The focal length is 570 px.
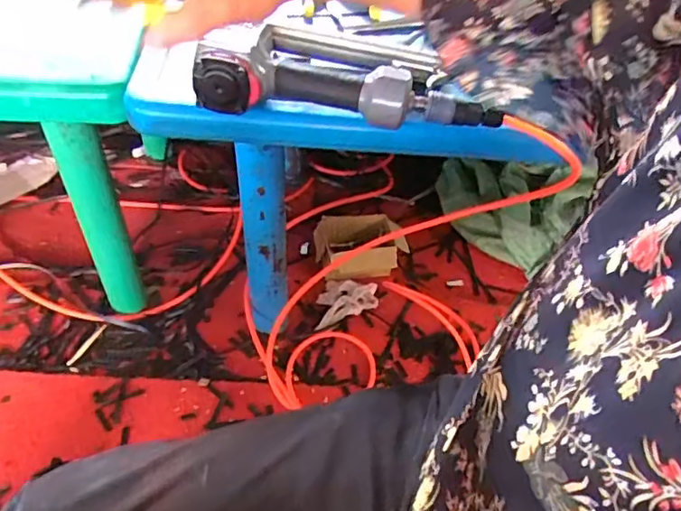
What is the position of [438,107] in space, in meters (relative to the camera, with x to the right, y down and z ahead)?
(0.092, -0.138, 0.534)

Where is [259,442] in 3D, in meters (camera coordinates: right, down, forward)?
(-0.056, 0.129, 0.393)

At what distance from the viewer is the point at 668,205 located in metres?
0.230

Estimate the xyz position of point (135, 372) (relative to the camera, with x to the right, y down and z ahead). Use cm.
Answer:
(-33.0, 18.8, 91.7)

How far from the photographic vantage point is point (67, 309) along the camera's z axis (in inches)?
37.96

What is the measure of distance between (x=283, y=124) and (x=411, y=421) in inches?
12.45

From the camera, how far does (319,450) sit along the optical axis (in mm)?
382

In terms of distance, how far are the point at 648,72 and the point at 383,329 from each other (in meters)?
0.764

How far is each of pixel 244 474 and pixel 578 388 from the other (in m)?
0.245

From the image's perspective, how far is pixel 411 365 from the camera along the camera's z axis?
38.03 inches

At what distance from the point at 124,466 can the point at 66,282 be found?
749 mm

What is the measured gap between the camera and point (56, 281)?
3.410ft

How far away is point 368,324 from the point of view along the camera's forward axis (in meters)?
1.019

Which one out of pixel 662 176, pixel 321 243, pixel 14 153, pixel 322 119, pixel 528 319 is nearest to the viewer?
pixel 662 176

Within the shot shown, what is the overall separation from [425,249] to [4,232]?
2.718ft

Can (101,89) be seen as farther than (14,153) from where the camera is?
No

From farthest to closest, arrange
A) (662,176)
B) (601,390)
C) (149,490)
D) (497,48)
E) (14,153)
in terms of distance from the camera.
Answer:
1. (14,153)
2. (497,48)
3. (149,490)
4. (662,176)
5. (601,390)

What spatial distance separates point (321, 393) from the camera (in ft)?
3.005

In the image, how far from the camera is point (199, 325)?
3.239 feet

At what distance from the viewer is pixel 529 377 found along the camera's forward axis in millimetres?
239

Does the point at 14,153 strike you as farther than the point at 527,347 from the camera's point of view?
Yes

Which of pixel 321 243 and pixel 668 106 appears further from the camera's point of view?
pixel 321 243

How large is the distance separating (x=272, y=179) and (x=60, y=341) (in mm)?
509
